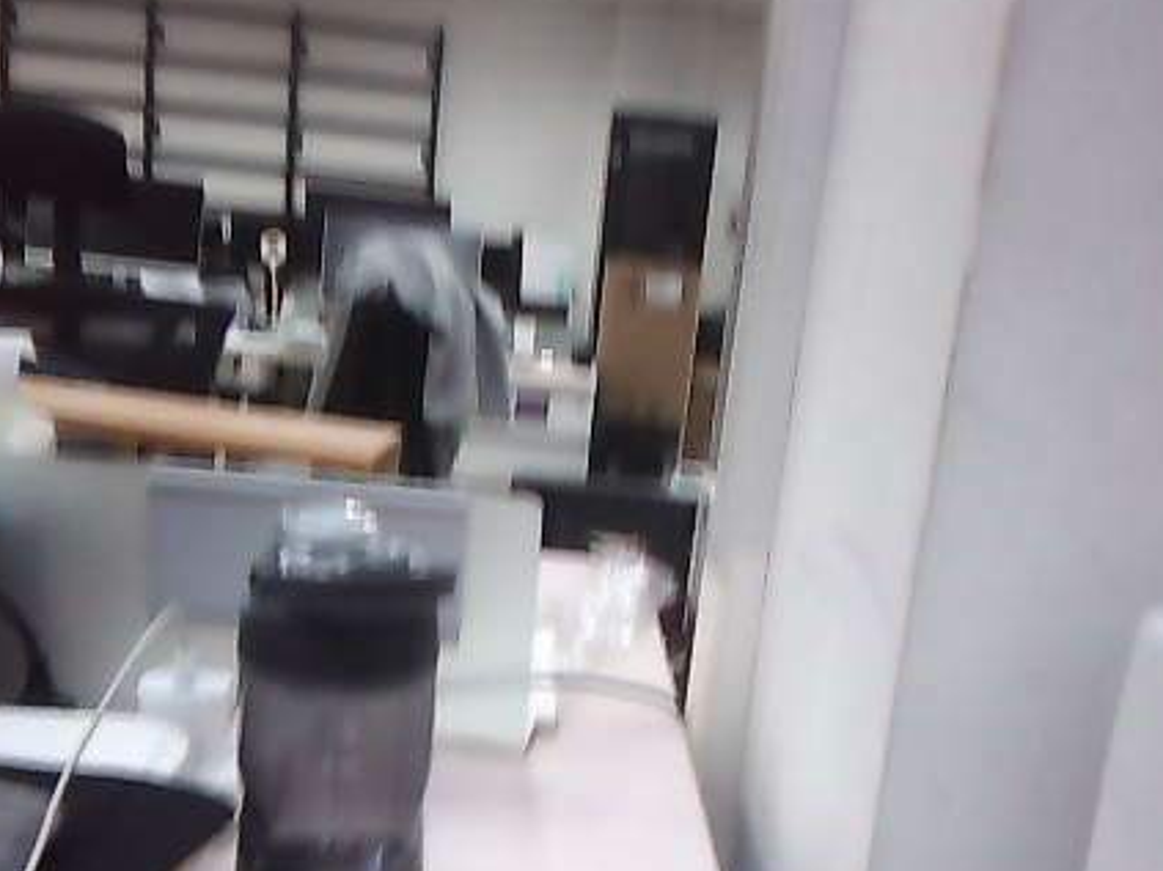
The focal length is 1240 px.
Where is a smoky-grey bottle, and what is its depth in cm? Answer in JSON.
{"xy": [339, 636], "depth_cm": 42.2}
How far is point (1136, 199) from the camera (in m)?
0.41
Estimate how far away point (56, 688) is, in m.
0.70
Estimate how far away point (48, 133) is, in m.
1.89
